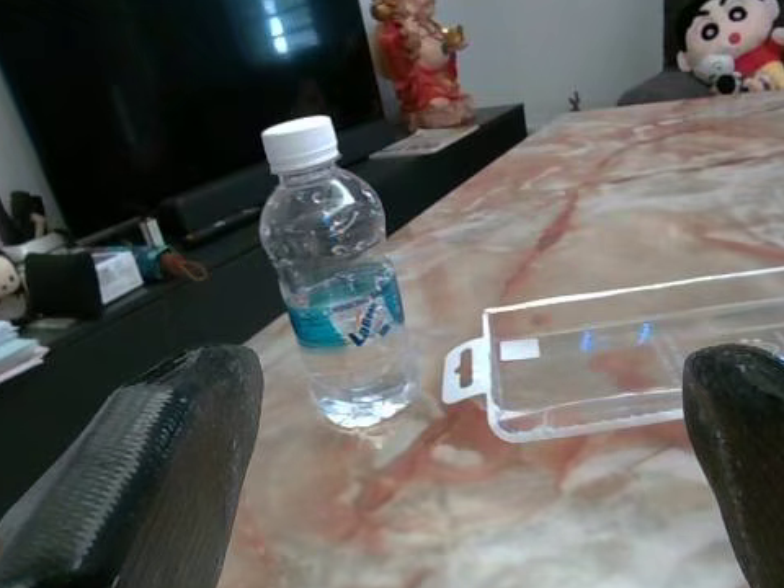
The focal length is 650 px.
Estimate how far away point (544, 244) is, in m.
0.443
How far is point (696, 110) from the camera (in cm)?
71.1
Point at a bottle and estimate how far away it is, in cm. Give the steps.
Pixel: (325, 214)
Edges: (301, 120), (363, 424)
Size in pixels = √((363 − 301)² + (424 − 120)²) = 310 px
Physical size ≈ 13.1 cm
Distance = focal length × physical size ÷ size in pixels = 650 × 13.1 ÷ 310 = 27.5 cm
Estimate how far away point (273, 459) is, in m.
0.282
